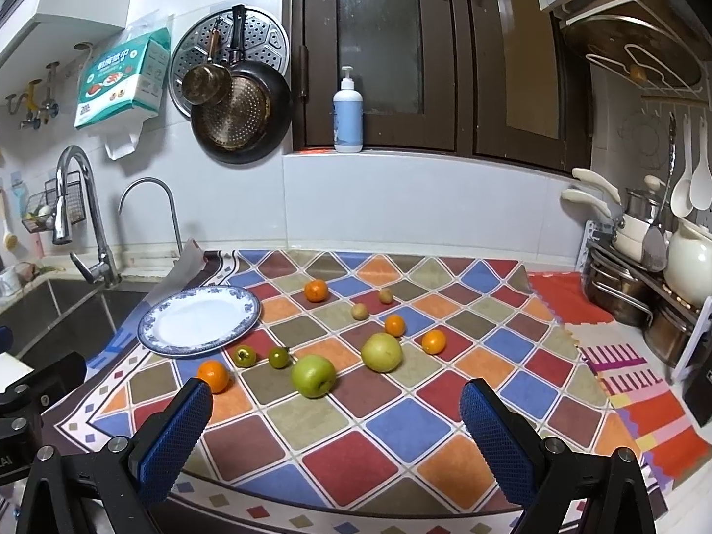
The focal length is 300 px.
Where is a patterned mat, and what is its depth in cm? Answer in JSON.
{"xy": [332, 448], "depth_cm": 27.1}
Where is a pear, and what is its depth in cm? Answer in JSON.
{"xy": [381, 351], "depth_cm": 35.4}
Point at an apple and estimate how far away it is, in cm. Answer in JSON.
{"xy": [312, 376], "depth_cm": 31.7}
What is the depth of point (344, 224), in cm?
63.1
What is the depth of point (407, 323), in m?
0.47
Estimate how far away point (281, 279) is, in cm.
61.9
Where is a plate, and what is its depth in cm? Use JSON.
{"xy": [158, 340], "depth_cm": 41.0}
